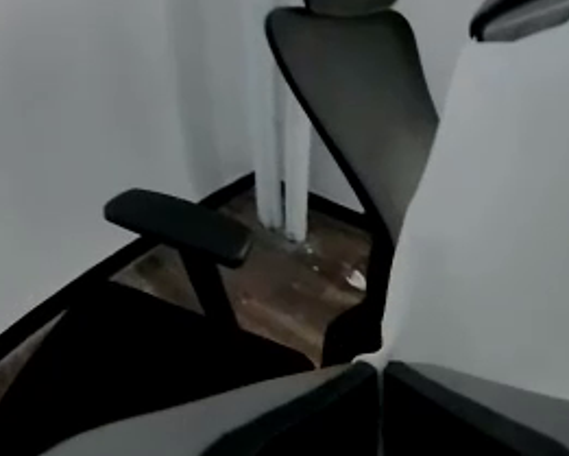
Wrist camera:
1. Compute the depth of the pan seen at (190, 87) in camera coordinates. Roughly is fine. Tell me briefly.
No pan in view, so I can't say.
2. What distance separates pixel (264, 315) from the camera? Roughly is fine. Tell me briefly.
The range from the camera to pixel (264, 315) is 1.4 m.
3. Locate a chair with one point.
(354, 94)
